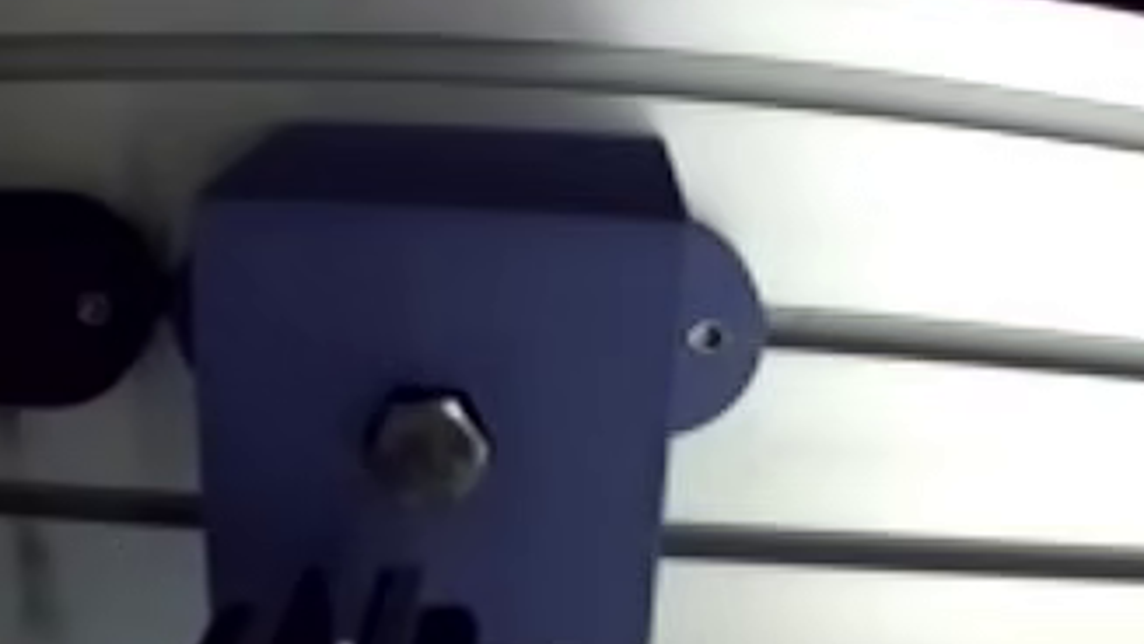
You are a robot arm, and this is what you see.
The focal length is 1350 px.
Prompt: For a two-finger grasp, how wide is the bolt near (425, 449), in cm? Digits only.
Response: 1.9

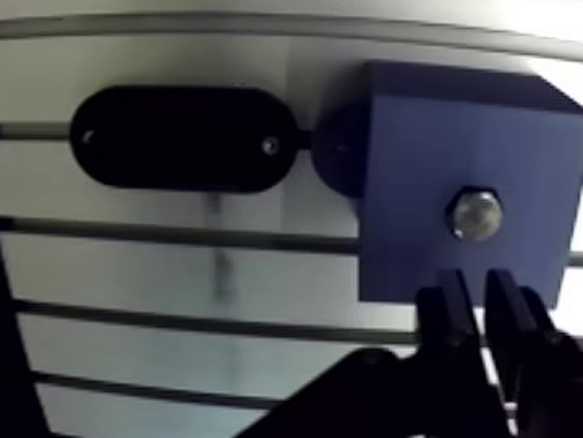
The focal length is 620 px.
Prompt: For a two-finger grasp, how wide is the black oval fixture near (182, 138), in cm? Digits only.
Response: 4.3

